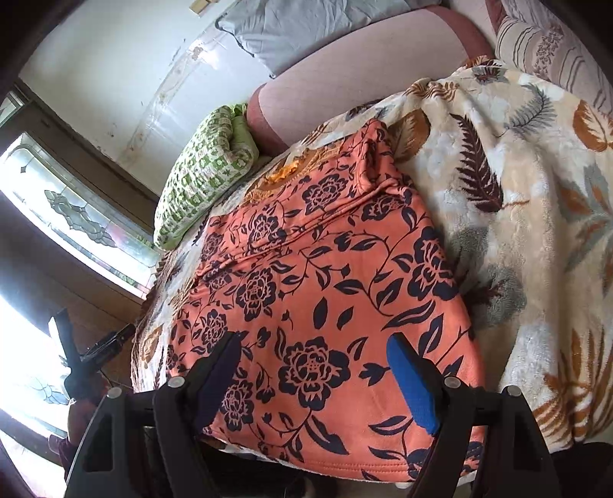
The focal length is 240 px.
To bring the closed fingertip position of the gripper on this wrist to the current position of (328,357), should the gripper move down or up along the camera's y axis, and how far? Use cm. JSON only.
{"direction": "down", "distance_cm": 4.6}

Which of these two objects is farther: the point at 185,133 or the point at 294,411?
the point at 185,133

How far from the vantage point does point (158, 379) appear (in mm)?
412

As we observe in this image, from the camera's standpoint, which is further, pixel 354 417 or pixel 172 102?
pixel 172 102

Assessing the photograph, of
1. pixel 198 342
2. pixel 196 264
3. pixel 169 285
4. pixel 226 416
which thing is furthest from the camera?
pixel 169 285

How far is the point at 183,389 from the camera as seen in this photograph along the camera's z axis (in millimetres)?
65

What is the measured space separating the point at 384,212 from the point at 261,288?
0.19 meters

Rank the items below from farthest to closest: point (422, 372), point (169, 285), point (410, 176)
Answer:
point (169, 285) → point (410, 176) → point (422, 372)

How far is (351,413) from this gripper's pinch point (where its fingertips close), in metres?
0.10

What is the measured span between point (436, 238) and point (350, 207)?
14.4cm

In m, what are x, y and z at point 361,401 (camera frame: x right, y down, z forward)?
(0.041, 0.109, 0.168)

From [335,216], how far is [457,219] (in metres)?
0.17

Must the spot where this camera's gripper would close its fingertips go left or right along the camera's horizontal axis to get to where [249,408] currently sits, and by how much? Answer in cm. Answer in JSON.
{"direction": "left", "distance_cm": 7.1}

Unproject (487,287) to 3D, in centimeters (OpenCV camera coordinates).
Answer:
(14.3, 1.4, 15.0)

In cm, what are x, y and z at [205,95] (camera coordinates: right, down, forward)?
(-46.6, -77.1, 75.2)

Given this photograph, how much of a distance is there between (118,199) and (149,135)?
399mm

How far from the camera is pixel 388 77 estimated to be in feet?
1.45

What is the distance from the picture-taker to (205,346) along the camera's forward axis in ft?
1.13

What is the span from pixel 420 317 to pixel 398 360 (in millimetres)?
92

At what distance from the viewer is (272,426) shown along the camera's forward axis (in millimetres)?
200

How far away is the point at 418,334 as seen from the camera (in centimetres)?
16.7

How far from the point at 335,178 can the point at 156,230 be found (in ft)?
2.41

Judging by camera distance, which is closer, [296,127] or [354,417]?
[354,417]

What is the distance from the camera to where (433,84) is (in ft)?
1.14

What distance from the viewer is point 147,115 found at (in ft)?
2.62

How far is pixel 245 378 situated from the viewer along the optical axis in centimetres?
25.4

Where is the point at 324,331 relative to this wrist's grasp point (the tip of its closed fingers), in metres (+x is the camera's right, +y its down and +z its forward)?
(0.013, 0.025, 0.096)
